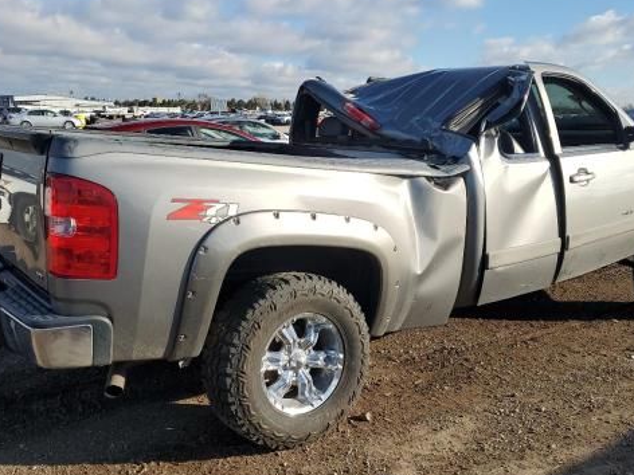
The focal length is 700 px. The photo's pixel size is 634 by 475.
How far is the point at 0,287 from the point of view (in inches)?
140

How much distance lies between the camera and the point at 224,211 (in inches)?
120

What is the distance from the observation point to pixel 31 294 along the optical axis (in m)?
3.22

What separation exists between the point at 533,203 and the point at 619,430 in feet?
4.59

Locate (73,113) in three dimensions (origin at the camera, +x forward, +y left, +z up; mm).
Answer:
(47662, 16161, 8231)

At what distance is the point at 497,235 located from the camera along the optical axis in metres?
4.04

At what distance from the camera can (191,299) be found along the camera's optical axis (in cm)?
305

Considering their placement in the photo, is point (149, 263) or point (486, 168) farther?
point (486, 168)

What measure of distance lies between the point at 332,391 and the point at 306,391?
0.13 meters

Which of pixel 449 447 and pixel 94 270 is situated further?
pixel 449 447

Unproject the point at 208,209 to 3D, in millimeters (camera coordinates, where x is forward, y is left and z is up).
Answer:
(3001, 457, 116)

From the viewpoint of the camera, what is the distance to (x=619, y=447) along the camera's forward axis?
346 centimetres

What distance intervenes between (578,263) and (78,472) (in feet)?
10.9

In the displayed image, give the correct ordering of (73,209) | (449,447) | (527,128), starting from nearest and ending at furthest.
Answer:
(73,209) → (449,447) → (527,128)

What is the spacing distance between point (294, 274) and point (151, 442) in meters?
1.16

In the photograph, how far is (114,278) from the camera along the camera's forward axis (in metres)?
2.91

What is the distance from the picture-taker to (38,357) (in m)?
2.87

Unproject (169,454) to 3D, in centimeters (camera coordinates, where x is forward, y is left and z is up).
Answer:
(346, 72, -107)

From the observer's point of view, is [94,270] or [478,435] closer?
[94,270]

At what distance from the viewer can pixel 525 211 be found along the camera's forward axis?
4190mm

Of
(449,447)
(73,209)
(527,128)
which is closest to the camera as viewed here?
(73,209)

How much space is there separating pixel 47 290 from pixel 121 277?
35cm

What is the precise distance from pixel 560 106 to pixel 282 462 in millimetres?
3145
